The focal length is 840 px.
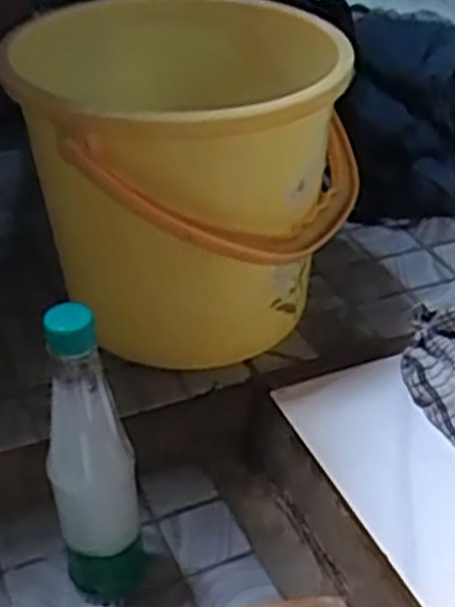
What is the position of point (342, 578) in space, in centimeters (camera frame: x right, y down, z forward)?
(9.2, 21.8, 64.8)

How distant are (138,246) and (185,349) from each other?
5.08 inches

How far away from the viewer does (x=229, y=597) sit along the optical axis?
648 mm

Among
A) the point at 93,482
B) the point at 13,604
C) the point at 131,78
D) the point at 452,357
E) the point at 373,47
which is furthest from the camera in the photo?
the point at 373,47

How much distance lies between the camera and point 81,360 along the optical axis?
20.42 inches

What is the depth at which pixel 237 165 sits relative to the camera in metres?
0.620

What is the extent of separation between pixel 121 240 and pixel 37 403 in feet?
0.544

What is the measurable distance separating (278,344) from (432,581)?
273 millimetres

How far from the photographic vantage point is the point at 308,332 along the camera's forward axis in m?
0.809

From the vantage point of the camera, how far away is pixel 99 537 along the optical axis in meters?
0.592

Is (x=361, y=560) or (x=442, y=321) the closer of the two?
(x=361, y=560)

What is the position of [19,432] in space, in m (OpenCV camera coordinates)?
(-0.174, 0.109, 0.710)

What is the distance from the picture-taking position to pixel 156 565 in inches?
26.54

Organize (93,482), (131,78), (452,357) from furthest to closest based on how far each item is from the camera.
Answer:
(131,78)
(452,357)
(93,482)

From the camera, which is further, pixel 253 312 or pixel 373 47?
pixel 373 47

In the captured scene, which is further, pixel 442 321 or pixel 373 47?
pixel 373 47

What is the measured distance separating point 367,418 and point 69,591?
285 mm

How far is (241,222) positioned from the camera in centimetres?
66.4

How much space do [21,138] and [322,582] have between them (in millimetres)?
786

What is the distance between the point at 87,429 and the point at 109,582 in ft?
0.541

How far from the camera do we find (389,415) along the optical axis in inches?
28.12

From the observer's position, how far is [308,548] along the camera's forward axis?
2.240ft

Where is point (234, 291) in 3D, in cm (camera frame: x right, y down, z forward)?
(0.6, -0.9, 73.6)
